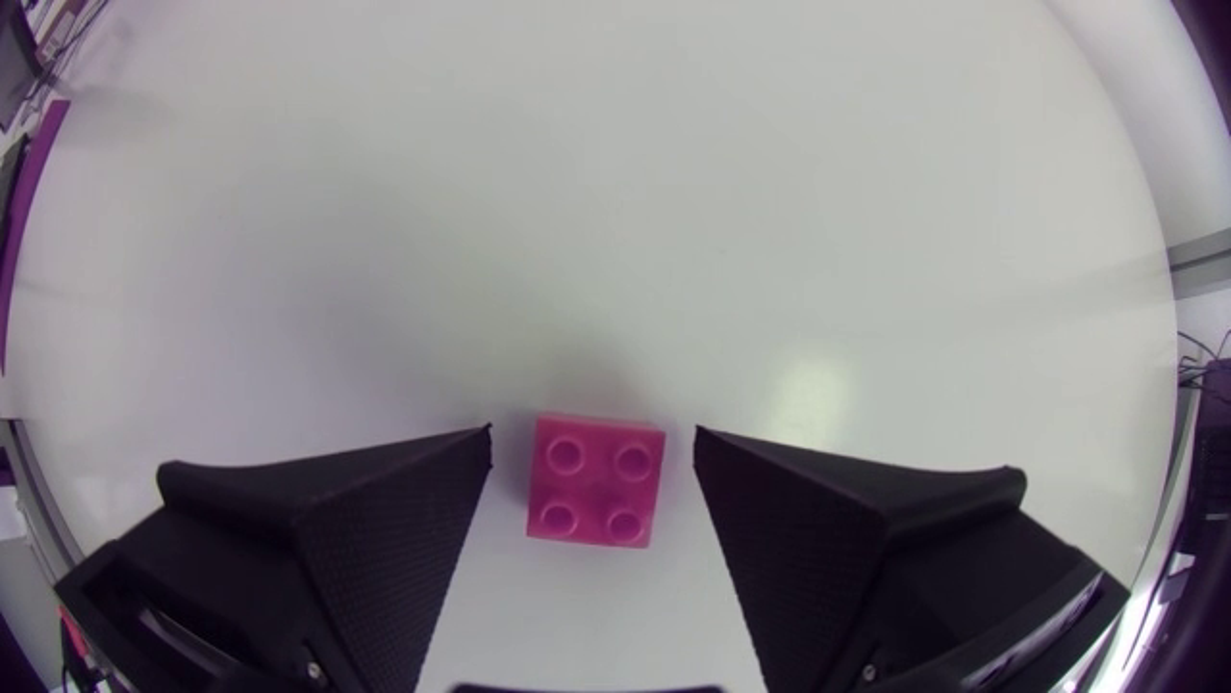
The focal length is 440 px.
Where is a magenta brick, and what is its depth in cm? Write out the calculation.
Position in the image: (597, 470)
Edge pixels: (531, 474), (657, 488)
Apparent size = sqrt((657 - 531)^2 + (488 - 474)^2) = 127 px
Real size ≈ 3.1 cm
Distance = focal length * real size / apparent size = 440 * 3.1 / 127 = 10.7 cm
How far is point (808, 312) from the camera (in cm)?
12.7
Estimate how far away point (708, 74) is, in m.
0.136
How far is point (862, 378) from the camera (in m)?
0.125
